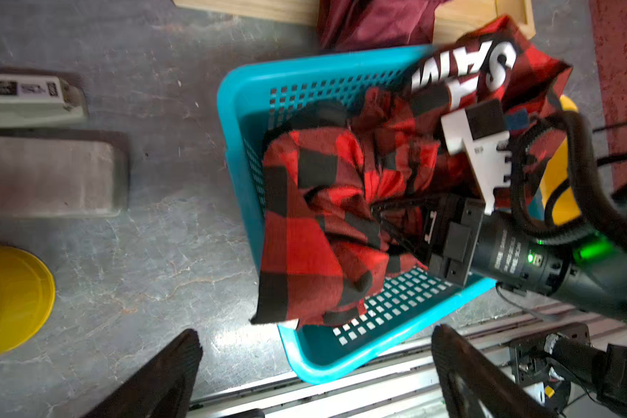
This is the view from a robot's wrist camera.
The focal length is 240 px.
Query: Which one's closer to the fingers, the plaid shirt @ 311,228 or the grey block @ 45,177?
Result: the plaid shirt
